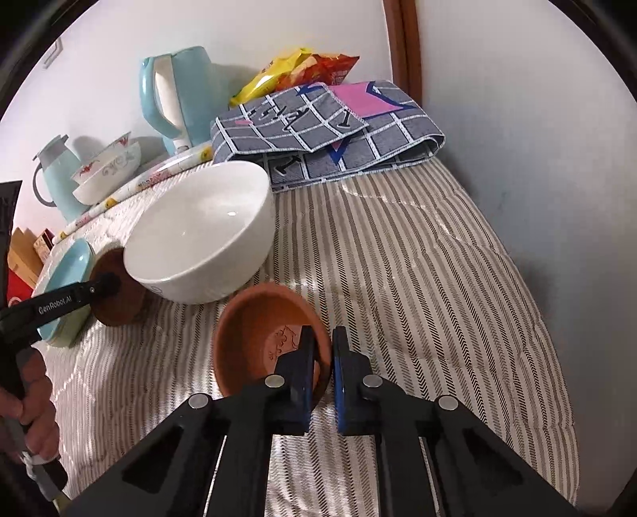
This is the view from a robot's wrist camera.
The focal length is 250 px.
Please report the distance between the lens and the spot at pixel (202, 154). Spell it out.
three hundred eleven millimetres
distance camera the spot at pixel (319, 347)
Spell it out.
one hundred six millimetres
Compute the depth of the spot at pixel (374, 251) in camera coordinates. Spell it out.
one hundred seventy-nine millimetres
